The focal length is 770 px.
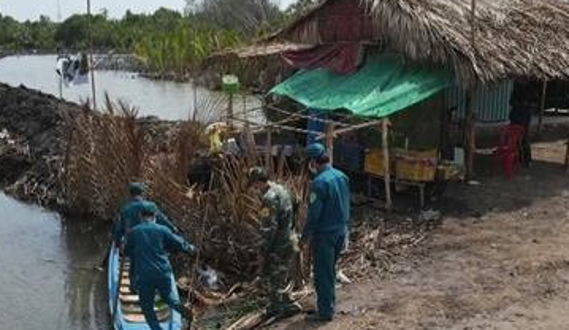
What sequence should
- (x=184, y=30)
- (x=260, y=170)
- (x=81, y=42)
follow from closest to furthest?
(x=260, y=170), (x=184, y=30), (x=81, y=42)

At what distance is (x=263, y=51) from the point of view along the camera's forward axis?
53.3 ft

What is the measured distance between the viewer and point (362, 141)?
1459 cm

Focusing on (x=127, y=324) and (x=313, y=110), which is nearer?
(x=127, y=324)

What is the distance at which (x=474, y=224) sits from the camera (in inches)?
434

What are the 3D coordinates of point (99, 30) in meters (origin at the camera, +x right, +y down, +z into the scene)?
(-16.18, -11.71, 70.13)

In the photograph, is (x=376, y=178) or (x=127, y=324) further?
(x=376, y=178)

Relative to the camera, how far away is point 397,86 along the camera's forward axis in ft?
42.1

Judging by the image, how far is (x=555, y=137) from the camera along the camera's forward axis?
16.8 meters

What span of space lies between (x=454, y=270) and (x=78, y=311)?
6.07 metres

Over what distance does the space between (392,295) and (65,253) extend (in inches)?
328

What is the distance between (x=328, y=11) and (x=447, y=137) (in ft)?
11.4

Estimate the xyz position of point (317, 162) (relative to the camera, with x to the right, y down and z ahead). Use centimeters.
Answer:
(34, -2, 789)

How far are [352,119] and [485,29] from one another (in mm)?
2948

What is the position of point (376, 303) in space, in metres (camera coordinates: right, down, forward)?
(1.00, 1.51, 8.31)

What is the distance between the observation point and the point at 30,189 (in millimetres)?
18954

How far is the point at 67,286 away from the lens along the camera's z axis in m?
13.3

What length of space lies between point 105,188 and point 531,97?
30.4 ft

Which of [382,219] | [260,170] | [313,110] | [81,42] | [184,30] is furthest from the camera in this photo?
[81,42]

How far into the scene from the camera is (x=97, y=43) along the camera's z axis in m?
69.1

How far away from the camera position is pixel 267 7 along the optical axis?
5712 cm

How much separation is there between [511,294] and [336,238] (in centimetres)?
217
